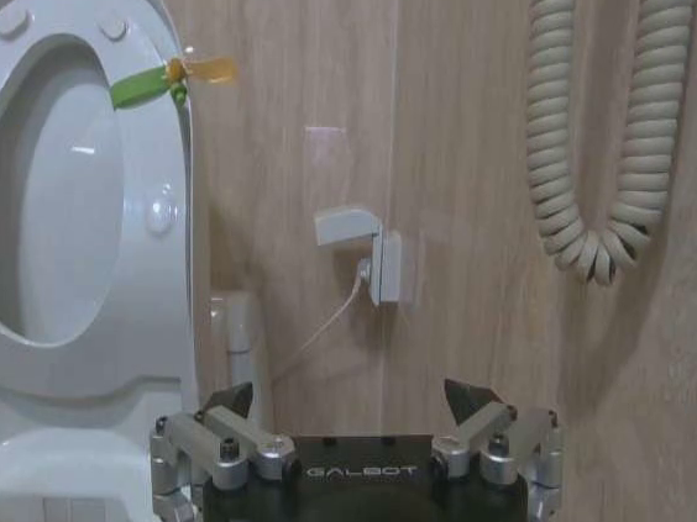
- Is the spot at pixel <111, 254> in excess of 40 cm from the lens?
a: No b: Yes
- b
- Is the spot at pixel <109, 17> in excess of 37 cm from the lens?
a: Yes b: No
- a
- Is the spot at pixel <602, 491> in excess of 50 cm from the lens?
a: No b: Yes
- a
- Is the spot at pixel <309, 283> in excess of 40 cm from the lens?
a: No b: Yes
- b
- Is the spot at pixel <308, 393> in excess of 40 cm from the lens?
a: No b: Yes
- b
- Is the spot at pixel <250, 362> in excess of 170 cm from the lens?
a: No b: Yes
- a
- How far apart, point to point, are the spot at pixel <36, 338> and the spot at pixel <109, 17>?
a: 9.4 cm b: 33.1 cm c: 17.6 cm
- b
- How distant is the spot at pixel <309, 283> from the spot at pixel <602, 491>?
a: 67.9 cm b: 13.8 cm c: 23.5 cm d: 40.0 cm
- a
